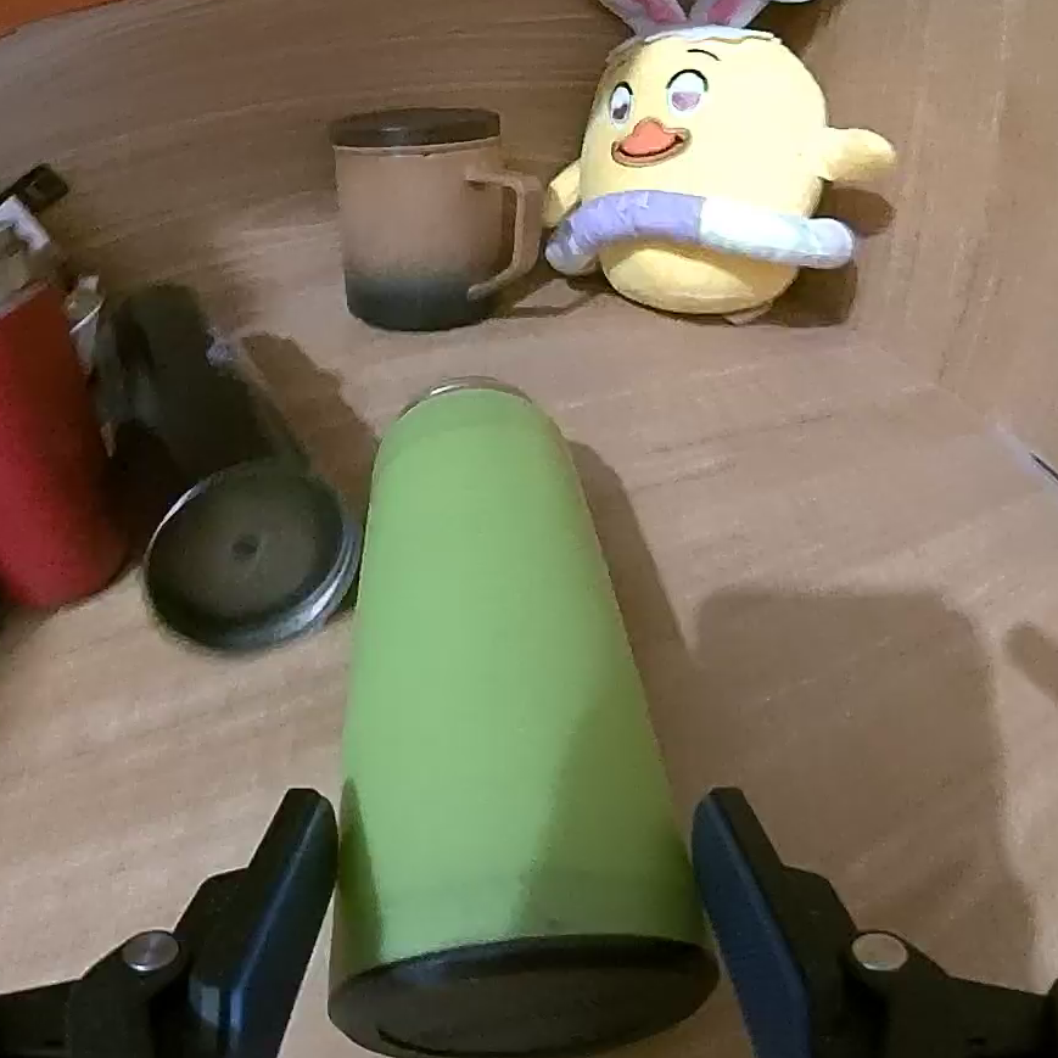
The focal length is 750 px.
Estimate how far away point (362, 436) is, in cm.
30.8
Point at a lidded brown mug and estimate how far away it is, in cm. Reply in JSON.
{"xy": [415, 222], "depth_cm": 33.4}
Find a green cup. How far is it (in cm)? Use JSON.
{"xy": [507, 709], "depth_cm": 12.3}
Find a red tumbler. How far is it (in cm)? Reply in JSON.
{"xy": [1, 441], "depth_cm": 18.1}
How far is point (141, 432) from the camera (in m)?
0.211
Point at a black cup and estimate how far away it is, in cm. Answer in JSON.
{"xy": [227, 514], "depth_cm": 19.1}
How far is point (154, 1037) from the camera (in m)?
0.062
